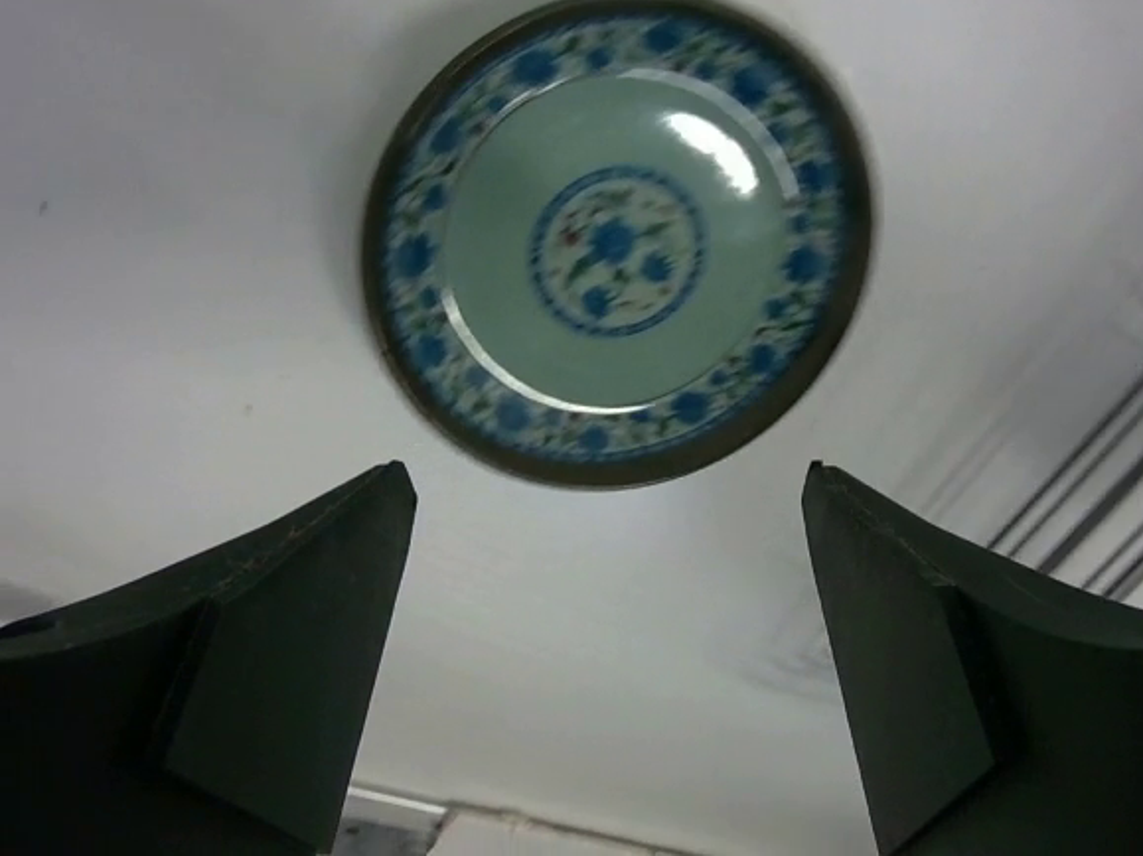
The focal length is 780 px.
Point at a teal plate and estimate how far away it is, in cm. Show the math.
Position in the image: (620, 219)
Opposite edges: (433, 421), (800, 54)
Size in pixels = sqrt((800 - 433)^2 + (421 - 54)^2) = 519 px
True size: about 14.6 cm
Distance = focal length * true size / size in pixels = 780 * 14.6 / 519 = 21.9 cm
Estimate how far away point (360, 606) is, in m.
0.12
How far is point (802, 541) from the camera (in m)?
0.32
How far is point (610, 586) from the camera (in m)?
0.30
